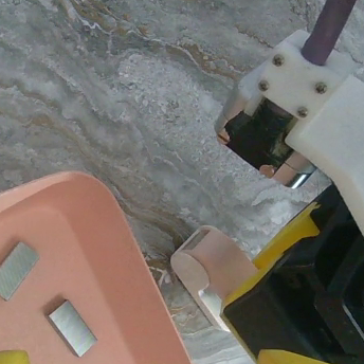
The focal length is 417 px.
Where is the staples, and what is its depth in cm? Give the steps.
Location: (72, 327)
Edges: (57, 307), (88, 350)
Apparent size = sqrt((88 - 57)^2 + (350 - 307)^2) = 53 px
Physical size ≈ 2.7 cm
Distance from the camera = focal length * physical size / apparent size = 417 * 2.7 / 53 = 21.2 cm
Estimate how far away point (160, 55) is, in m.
0.258
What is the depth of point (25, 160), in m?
0.208
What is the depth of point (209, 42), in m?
0.280
